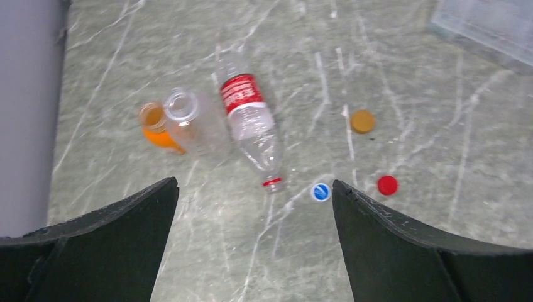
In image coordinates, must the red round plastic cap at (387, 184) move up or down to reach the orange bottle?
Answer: up
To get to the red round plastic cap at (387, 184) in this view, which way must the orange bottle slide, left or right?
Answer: right
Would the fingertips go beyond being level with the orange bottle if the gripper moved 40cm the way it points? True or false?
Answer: true
